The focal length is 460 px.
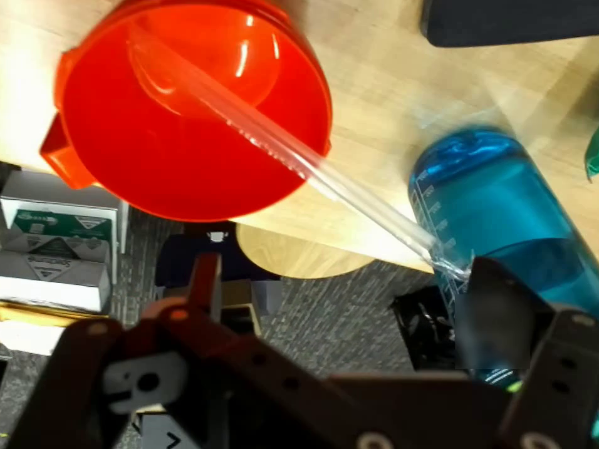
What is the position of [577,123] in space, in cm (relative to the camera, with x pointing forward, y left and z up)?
(36.3, -20.7, 7.6)

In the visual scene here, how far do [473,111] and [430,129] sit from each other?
3.1 centimetres

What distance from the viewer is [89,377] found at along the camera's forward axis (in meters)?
0.088

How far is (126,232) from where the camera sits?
179.7cm

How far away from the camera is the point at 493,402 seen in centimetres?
9.2

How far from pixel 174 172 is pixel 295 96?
0.299ft

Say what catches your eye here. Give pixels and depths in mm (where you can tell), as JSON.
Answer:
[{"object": "transparent straw", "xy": [299, 158]}, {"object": "blue bottle", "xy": [518, 192], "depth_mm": 311}, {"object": "table", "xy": [373, 74], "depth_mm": 312}, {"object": "orange bowl", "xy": [161, 167], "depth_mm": 290}]

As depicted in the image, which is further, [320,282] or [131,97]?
[320,282]

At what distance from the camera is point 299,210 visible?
1.344ft

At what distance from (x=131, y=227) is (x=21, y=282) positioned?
17.94 inches

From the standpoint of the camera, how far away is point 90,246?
164.5 centimetres

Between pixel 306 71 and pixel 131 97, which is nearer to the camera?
pixel 306 71

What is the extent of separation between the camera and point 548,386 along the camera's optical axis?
0.088 meters

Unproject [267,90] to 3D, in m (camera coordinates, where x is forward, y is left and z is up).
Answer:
(0.312, 0.022, 0.091)

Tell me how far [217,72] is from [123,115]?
6.7cm

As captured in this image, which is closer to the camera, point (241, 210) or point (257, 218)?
point (241, 210)

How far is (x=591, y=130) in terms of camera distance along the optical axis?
36.9 centimetres

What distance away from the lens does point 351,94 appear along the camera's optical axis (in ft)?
1.055
